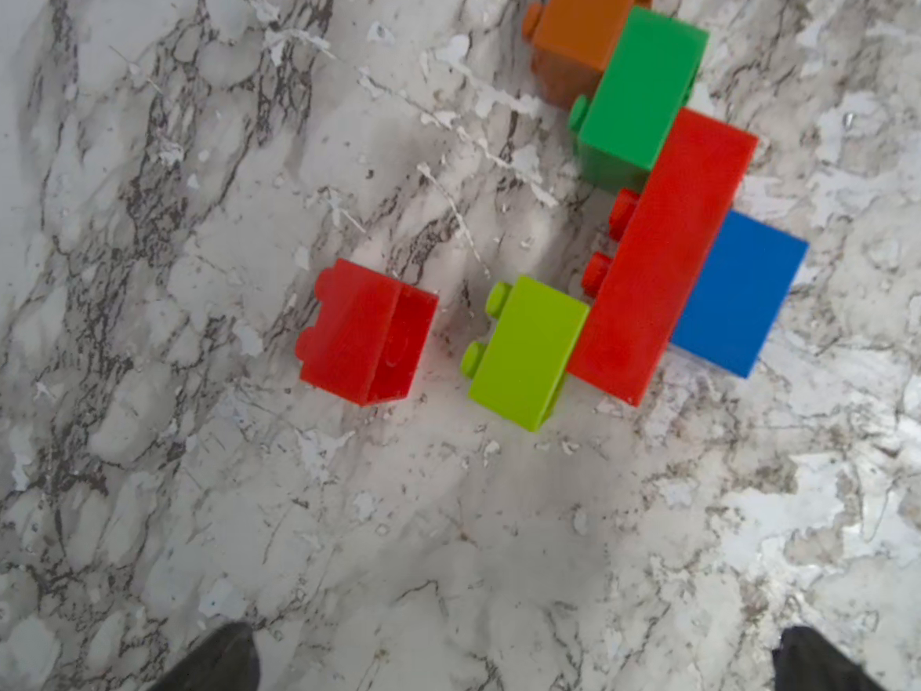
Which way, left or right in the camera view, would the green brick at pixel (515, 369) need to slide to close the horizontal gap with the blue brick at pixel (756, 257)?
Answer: Right
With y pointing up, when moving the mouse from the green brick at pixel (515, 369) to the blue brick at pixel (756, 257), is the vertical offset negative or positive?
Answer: Positive
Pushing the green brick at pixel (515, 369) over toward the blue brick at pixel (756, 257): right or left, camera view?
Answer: Right
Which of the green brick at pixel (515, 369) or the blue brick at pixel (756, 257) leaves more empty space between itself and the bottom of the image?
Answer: The blue brick
